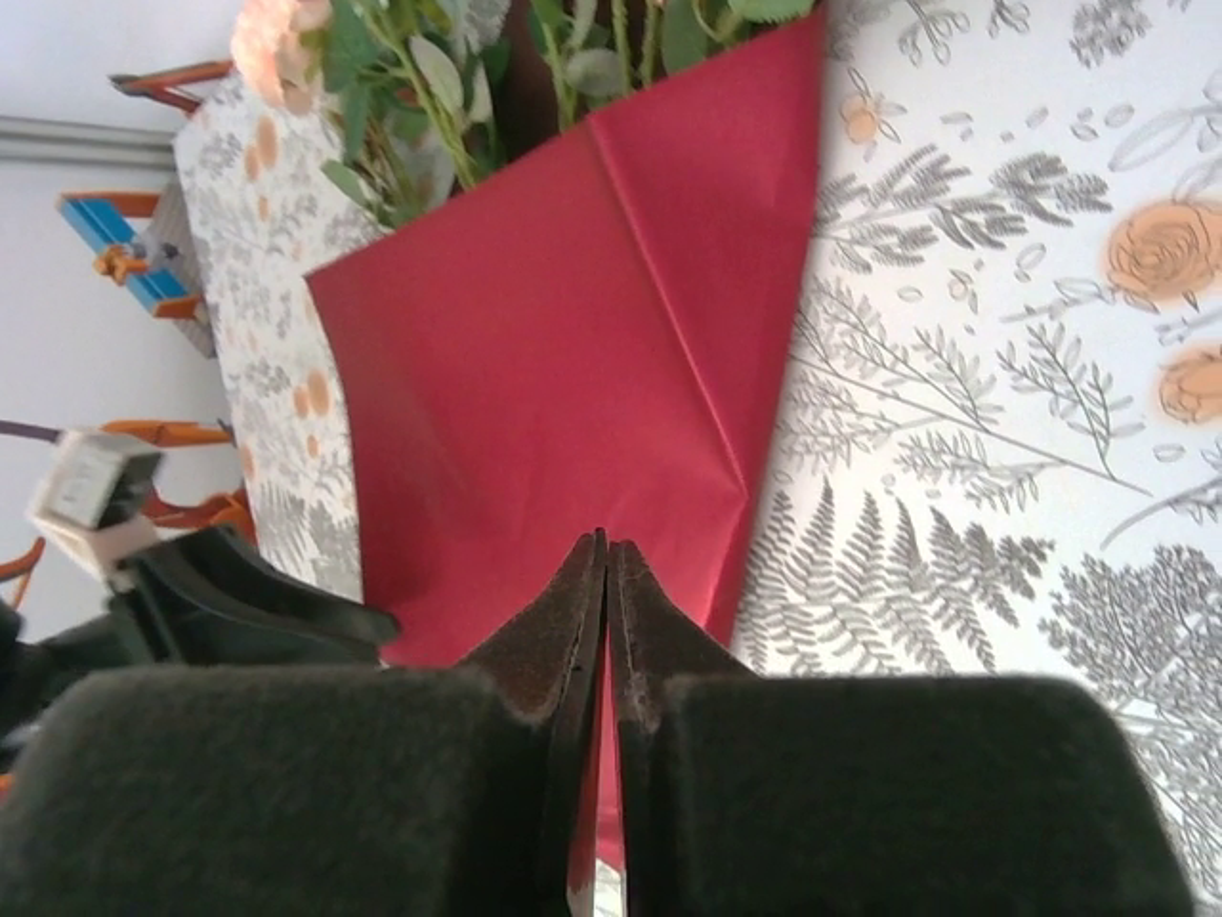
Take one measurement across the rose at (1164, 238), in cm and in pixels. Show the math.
Real span ≈ 2.6 cm
Opposite edges: (1164, 203), (1164, 298)
Apparent span = 298 - 203 = 95 px
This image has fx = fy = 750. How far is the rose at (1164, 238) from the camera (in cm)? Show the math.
Distance from the camera = focal length * real span / apparent span = 750 * 2.6 / 95 = 20.5 cm
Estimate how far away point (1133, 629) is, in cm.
23.2
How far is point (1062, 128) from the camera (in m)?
0.22
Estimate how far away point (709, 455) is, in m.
0.30
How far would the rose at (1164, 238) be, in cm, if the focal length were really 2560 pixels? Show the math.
Distance from the camera = focal length * real span / apparent span = 2560 * 2.6 / 95 = 70.1 cm
